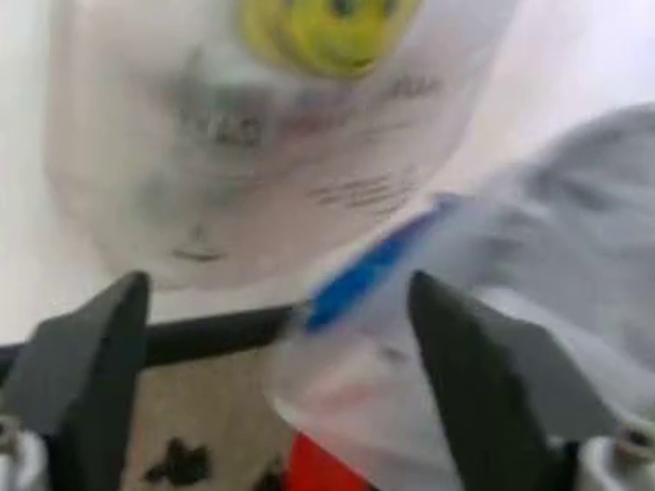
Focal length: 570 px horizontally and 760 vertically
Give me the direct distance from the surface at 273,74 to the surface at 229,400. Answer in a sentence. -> The vector from the surface at 273,74 to the surface at 229,400 has a length of 33.1 centimeters.
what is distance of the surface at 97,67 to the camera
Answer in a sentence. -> From where the picture was taken, the surface at 97,67 is about 32.5 centimeters away.
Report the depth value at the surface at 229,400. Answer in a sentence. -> The z-distance from the camera to the surface at 229,400 is 60.7 centimeters.
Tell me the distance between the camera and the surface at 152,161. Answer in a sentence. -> Seen from the camera, the surface at 152,161 lies at a depth of 36.1 centimeters.
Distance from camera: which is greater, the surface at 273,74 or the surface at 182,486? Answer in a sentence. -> In this photo, of the surface at 273,74 and the surface at 182,486, the more distant one is the surface at 182,486.
